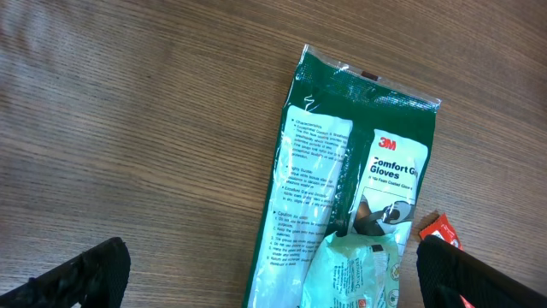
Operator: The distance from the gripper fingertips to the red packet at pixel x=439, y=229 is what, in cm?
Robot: Approximately 21.7 cm.
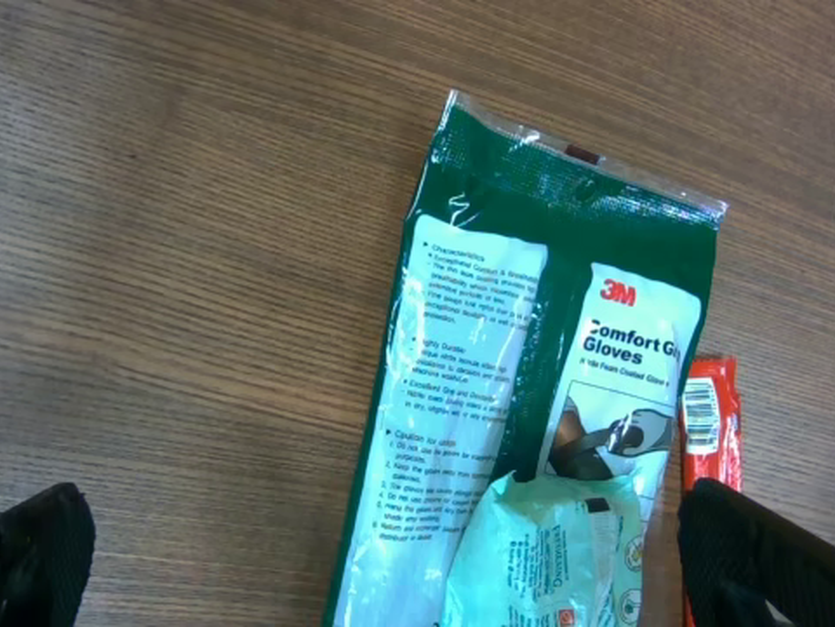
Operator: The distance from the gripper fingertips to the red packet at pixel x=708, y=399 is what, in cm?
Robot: Approximately 20.7 cm.
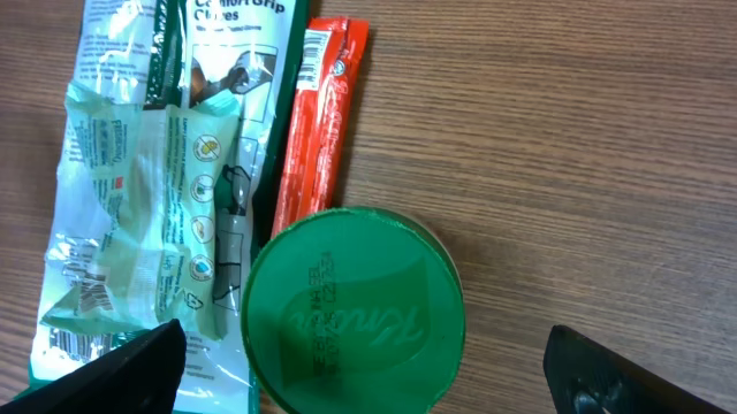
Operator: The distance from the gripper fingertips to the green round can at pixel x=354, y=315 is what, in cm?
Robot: Approximately 1.2 cm.
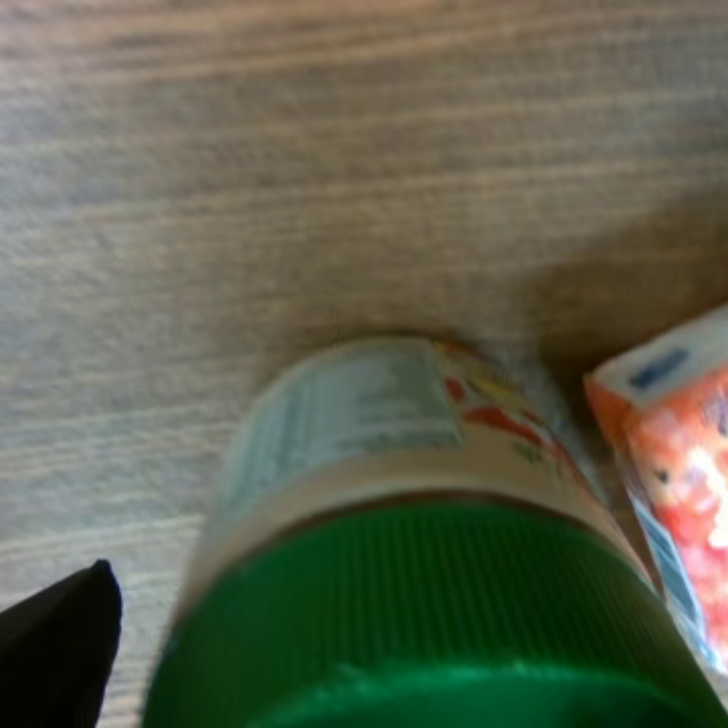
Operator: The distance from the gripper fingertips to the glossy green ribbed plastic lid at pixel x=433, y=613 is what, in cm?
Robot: Approximately 3.6 cm.
